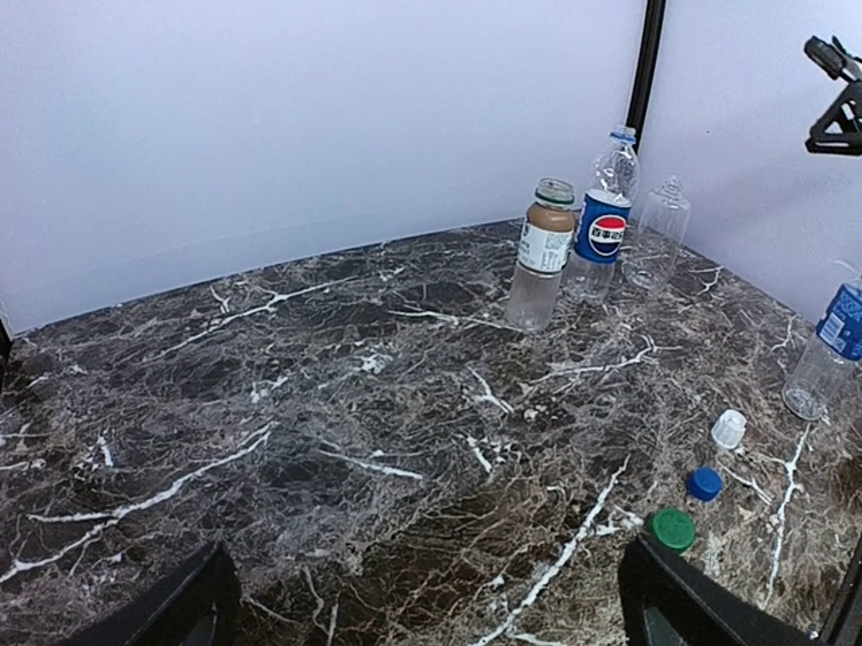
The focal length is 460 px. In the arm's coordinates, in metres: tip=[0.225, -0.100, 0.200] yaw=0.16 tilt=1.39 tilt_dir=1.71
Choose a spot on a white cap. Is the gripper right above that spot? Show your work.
White cap: at (729, 429)
Going straight down, the gripper lands: below the image
Gap right in the image ~ 0.311 m
Gap up in the image ~ 0.203 m
Image right, in the arm's axes = (cos(yaw), sin(yaw)) = (cos(0.16), sin(0.16)) = (0.987, 0.159)
Image up, in the arm's axes = (-sin(yaw), cos(yaw)) = (-0.159, 0.987)
Move = gap right * image right + gap up * image up = 0.311 * (0.987, 0.159) + 0.203 * (-0.159, 0.987) = (0.275, 0.250) m
Goal = tip + move = (0.225, -0.100) + (0.275, 0.250) = (0.500, 0.150) m
Length of the move = sqrt(0.275**2 + 0.250**2) = 0.372 m
Lined up (within 0.02 m)? 0.372 >= 0.02, so no
